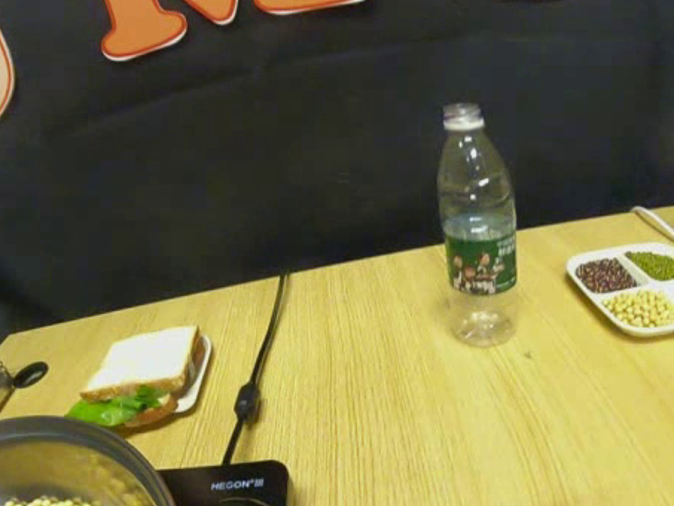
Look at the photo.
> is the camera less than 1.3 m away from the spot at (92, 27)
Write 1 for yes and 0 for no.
1
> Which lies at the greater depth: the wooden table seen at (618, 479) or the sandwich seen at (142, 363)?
The sandwich is farther.
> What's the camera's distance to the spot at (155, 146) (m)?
Looks like 0.618 m.
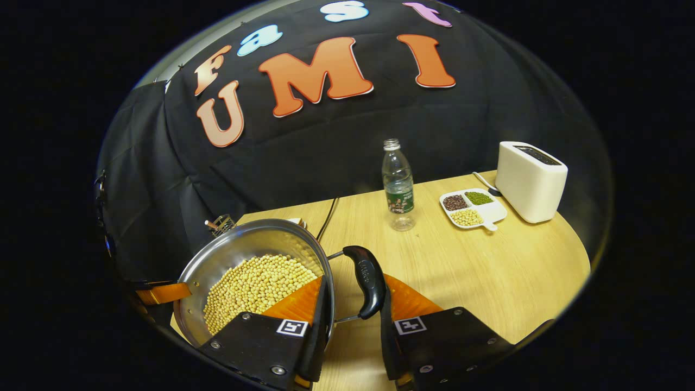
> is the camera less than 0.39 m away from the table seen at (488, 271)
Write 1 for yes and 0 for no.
1
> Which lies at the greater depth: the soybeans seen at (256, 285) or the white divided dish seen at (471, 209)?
The white divided dish is farther.
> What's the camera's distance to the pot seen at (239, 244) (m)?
Looks like 0.242 m.
